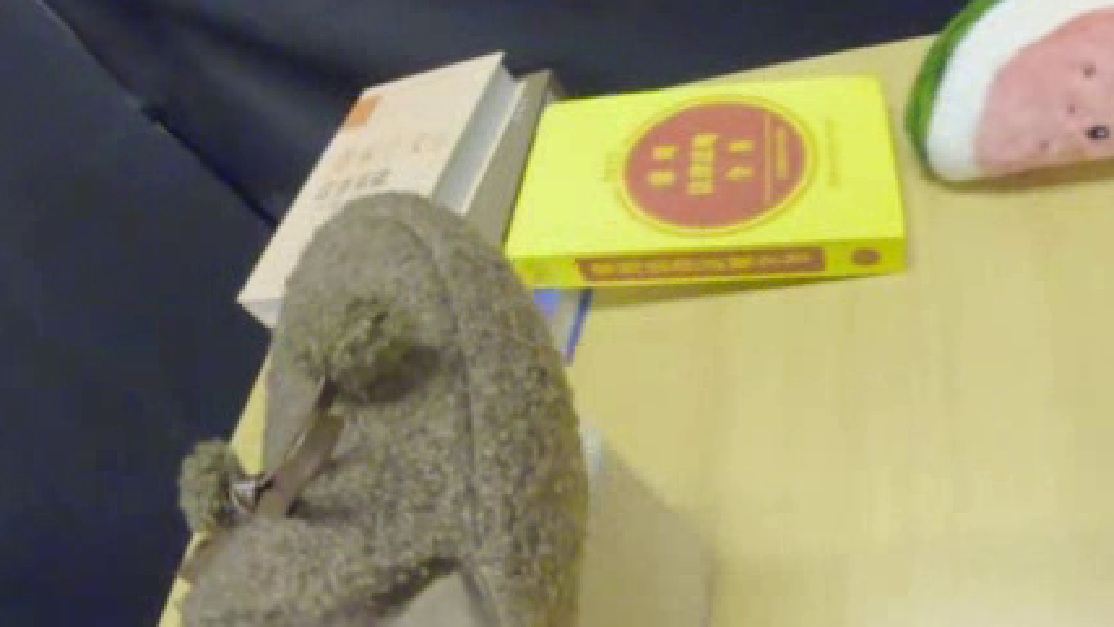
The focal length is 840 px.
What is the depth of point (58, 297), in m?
0.937
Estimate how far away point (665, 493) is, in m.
0.477
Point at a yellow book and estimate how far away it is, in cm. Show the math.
Position in the image: (724, 183)
Opposite edges: (518, 193), (898, 173)
Apparent span = √((898 - 518)² + (193 - 173)²) = 381 px
Physical span ≈ 26.5 cm
Distance from the camera = focal length · physical span / apparent span = 840 · 26.5 / 381 = 58.4 cm
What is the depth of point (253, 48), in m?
0.915
